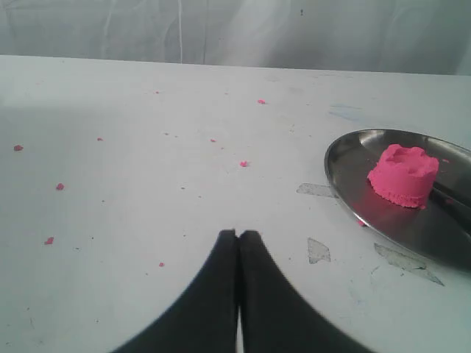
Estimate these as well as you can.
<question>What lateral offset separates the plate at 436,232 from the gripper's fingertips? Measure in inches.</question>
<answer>right 8.2 in</answer>
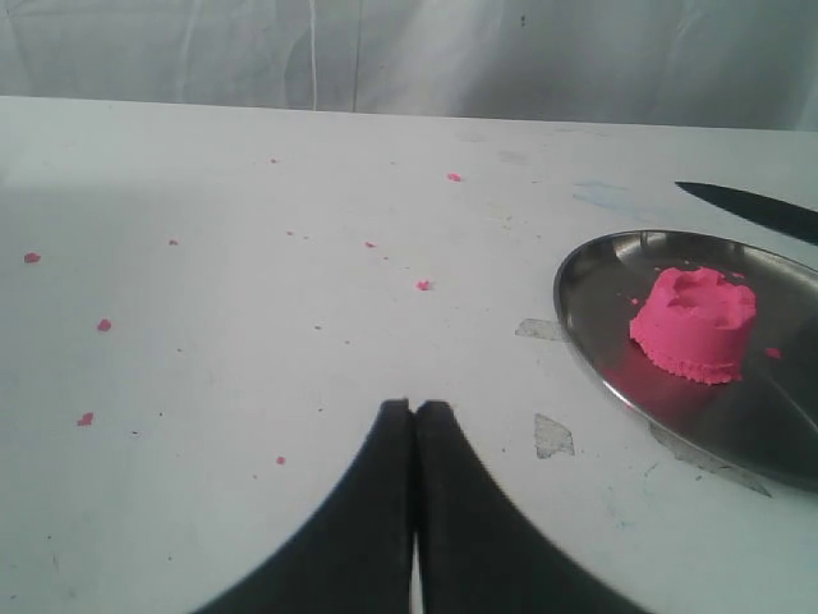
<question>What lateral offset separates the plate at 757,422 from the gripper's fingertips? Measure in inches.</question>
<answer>right 7.9 in</answer>
